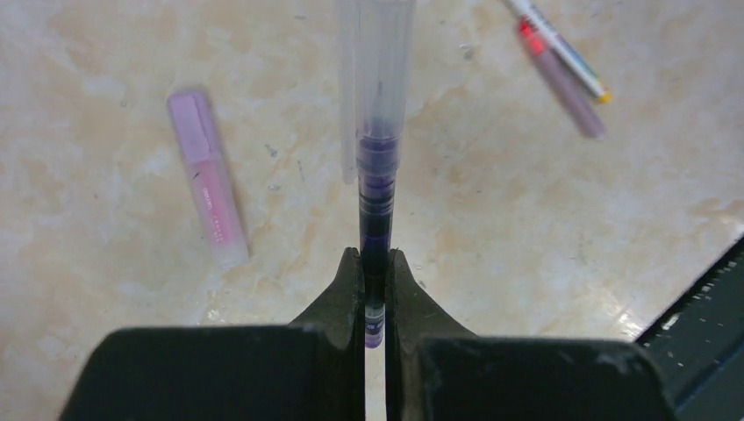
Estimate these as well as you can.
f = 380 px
Distance of the pink pen cap from the lens in cm? -> ~24.4 centimetres
How long is the pink pen cap at its longest point in cm? -> ~12.0 centimetres
camera to the black pen distance pls
I need it in cm. -> ~10.4 centimetres
will need to grip the pink pen cap, how wide is it
I need it in cm. -> ~2.4 centimetres
